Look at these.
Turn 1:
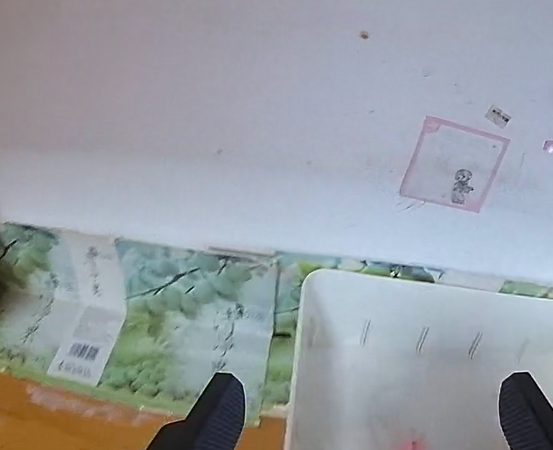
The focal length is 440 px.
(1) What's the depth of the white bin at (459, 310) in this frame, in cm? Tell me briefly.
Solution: The white bin at (459, 310) sits about 38.2 cm away.
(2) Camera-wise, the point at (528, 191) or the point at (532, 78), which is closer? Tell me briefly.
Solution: It looks like the point at (532, 78) is nearer.
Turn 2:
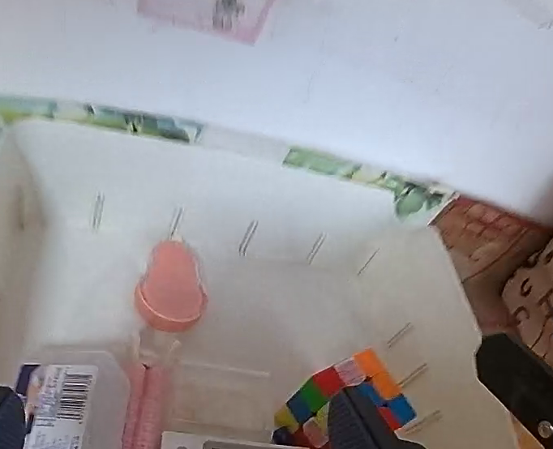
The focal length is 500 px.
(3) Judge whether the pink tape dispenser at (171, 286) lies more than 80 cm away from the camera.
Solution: nope
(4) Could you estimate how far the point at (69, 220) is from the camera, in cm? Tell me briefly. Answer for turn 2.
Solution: The camera is 33.7 cm from the point at (69, 220).
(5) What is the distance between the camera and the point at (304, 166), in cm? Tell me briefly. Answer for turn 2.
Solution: That's 35.1 cm.
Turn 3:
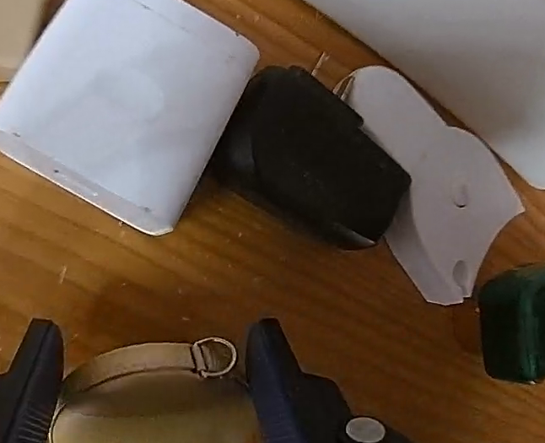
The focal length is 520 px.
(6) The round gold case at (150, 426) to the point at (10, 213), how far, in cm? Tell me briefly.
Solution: I get 6.6 cm.
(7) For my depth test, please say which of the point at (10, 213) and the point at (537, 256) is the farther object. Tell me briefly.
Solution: The farther one is the point at (537, 256).
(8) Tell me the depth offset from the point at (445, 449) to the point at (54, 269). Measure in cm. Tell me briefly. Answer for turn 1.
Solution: 10.0 cm more distance.
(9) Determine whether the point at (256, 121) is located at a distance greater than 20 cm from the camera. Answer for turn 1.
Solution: yep
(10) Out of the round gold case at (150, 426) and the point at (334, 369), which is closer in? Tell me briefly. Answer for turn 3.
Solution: the round gold case at (150, 426)
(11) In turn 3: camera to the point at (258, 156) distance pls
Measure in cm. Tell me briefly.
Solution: The depth is 13.1 cm.
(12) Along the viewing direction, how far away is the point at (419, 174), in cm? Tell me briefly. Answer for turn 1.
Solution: Estimated at 32.3 cm.
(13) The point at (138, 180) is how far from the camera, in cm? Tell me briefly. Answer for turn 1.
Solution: Somewhere near 35.3 cm.
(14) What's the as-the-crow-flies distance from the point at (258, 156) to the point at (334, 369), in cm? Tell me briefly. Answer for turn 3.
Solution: 7.4 cm or so.
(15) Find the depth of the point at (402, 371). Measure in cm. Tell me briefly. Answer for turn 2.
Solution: Depth: 36.0 cm.
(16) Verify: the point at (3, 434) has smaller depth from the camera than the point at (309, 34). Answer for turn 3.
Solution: yep
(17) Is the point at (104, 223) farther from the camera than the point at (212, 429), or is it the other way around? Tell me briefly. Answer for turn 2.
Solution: The farther one is the point at (104, 223).
